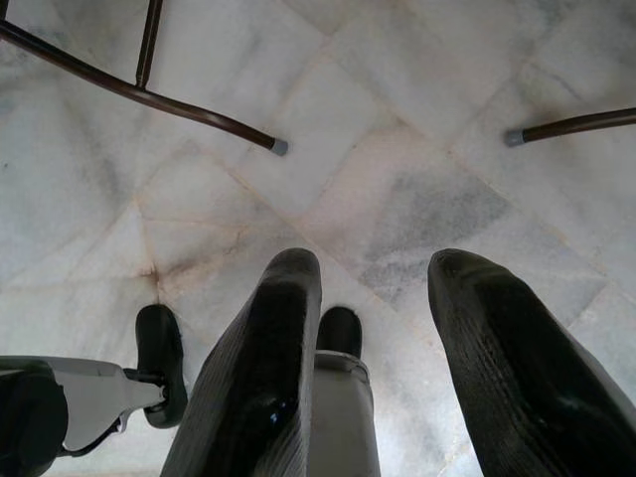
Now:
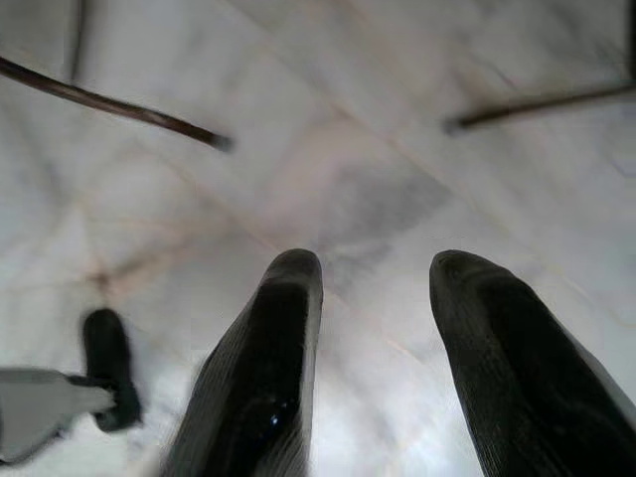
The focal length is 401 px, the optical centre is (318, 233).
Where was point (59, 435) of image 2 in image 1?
[115, 429]
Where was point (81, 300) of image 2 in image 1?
[135, 296]
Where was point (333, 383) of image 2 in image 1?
[382, 393]
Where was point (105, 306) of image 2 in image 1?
[157, 303]
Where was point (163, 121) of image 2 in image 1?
[220, 122]
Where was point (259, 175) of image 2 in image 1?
[313, 179]
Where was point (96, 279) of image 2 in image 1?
[149, 276]
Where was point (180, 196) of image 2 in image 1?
[234, 197]
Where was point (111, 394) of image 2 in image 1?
[161, 389]
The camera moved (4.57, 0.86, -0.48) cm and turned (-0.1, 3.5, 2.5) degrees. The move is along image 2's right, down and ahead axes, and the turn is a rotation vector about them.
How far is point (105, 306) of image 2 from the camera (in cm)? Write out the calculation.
Same point in image 1: (157, 303)
Lens distortion: small
Corrected for the turn = (157, 303) rotated by (0.1, -3.5, -2.5) degrees = (131, 312)
Parallax in x = 131 - 105 = 26 px
Pixels from centre = 131 - 318 = -187 px
Depth = (focal length × move right - pixels from centre × move ahead) / parallax = (401 × 4.57 - (-187) × (-0.48)) / 26 = (1832.57 - 89.76) / 26 = 1742.81 / 26 = 67.0 cm
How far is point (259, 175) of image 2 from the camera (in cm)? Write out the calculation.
Same point in image 1: (313, 179)
Lens distortion: small
Corrected for the turn = (313, 179) rotated by (0.1, -3.5, -2.5) degrees = (286, 179)
Parallax in x = 286 - 259 = 27 px
Pixels from centre = 286 - 318 = -32 px
Depth = (focal length × move right - pixels from centre × move ahead) / parallax = (401 × 4.57 - (-32) × (-0.48)) / 27 = (1832.57 - 15.36) / 27 = 1817.21 / 27 = 67.3 cm
